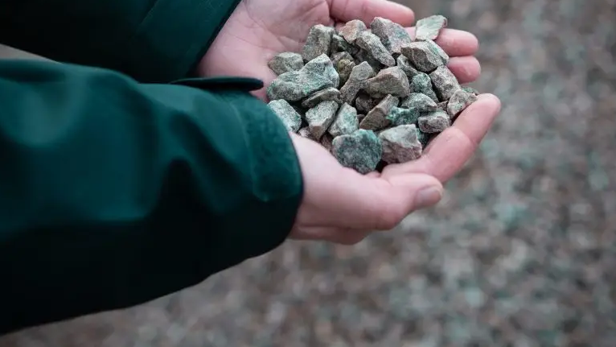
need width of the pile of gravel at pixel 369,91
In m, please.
I'd estimate 0.142m.
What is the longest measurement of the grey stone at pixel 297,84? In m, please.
I'd guess 0.045m.
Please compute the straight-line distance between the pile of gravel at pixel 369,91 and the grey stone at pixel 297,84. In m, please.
Roughly 0.054m in a straight line.
